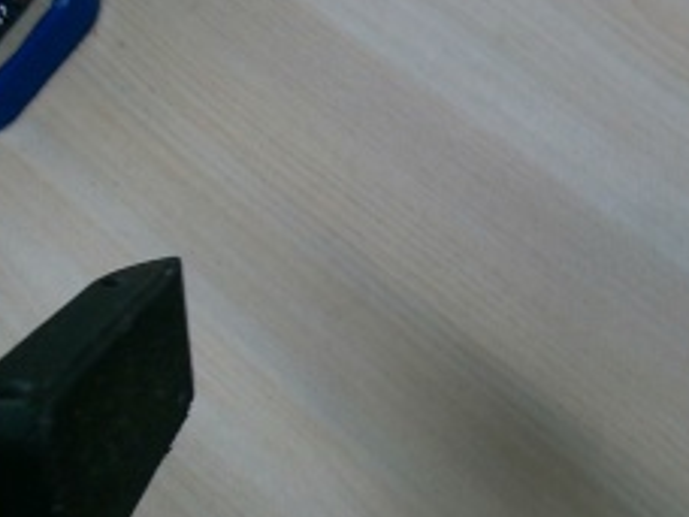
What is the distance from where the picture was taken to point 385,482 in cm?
14.8

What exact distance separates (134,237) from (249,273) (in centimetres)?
3.2

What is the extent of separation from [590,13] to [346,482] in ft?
0.427

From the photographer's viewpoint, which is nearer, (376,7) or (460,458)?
(460,458)

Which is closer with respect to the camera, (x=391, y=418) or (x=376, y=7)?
(x=391, y=418)

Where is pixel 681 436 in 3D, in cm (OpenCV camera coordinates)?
(7.4, 3.9, 13.8)

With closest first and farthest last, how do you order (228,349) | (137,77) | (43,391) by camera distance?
(43,391), (228,349), (137,77)

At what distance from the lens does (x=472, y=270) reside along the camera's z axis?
15.4 cm

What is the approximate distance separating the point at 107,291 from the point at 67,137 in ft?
0.378

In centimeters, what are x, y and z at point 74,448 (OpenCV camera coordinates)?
(-2.6, 1.9, 6.6)

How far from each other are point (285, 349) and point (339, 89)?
0.068m

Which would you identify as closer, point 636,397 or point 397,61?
point 636,397

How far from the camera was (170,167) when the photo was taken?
175 mm

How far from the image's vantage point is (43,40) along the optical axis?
0.179m

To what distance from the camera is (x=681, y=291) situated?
0.472 ft

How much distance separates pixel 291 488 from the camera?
5.96 inches

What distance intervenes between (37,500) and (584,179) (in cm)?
13.1

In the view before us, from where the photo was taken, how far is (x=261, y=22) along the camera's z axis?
0.589ft

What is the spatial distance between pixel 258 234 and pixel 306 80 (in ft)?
0.140

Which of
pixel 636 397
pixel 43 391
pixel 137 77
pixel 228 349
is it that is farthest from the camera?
pixel 137 77

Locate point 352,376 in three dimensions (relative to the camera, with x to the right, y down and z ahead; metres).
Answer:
(0.002, 0.027, 0.154)

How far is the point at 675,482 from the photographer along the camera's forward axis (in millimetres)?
136

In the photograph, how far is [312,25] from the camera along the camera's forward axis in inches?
6.94
